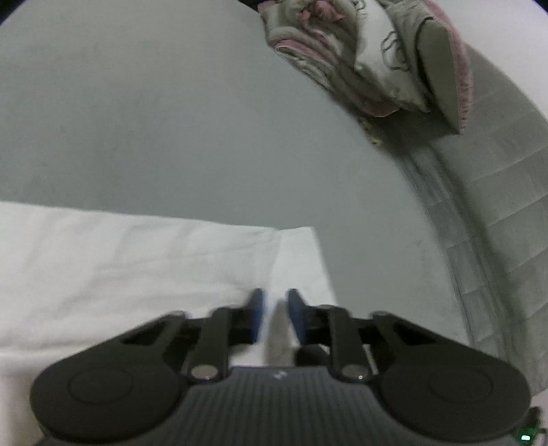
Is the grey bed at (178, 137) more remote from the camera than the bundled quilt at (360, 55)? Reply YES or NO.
NO
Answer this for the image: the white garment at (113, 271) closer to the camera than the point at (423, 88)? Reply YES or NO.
YES
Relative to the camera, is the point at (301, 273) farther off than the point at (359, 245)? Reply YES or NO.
NO
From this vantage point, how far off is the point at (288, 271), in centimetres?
17.5
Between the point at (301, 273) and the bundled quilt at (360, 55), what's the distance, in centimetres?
60.3
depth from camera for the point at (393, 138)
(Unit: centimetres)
77.2
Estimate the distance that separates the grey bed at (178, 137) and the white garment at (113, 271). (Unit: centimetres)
11.6
